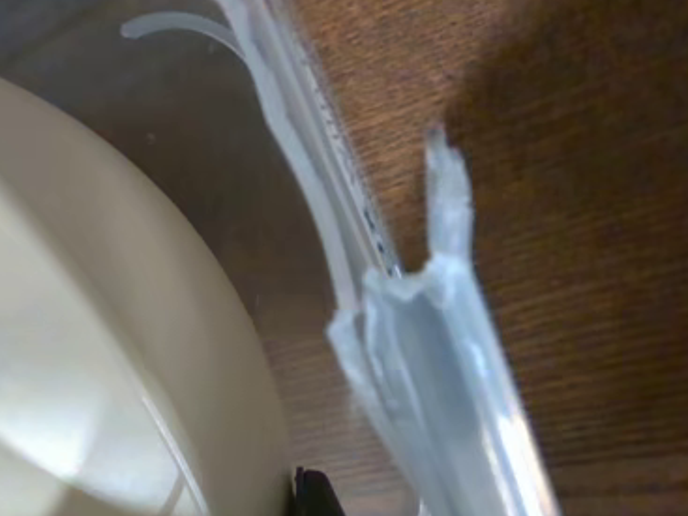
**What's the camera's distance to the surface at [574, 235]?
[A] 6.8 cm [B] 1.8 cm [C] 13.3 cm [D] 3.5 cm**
C

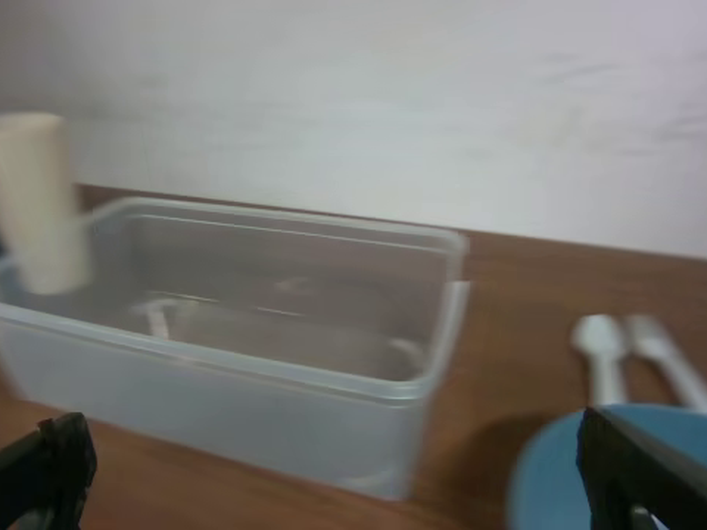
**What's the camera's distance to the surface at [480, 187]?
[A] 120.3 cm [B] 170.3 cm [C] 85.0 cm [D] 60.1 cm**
D

